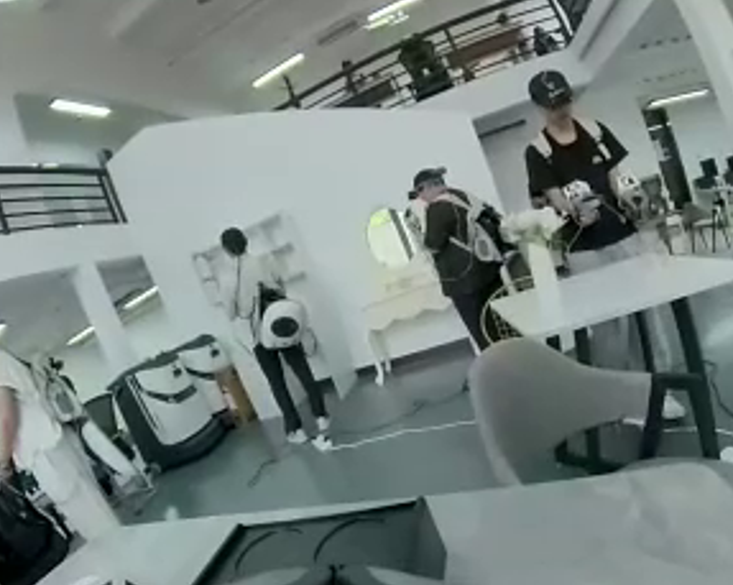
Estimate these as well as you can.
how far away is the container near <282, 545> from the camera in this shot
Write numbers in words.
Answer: thirty-six centimetres
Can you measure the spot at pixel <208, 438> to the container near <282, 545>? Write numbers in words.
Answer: three hundred fifty-four centimetres
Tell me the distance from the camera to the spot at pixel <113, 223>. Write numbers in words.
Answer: four hundred one centimetres
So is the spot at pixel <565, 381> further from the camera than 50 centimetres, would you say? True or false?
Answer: true
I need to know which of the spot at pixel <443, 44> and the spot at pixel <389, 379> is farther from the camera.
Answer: the spot at pixel <443, 44>
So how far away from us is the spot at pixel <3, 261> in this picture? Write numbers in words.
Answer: two hundred seventy-four centimetres
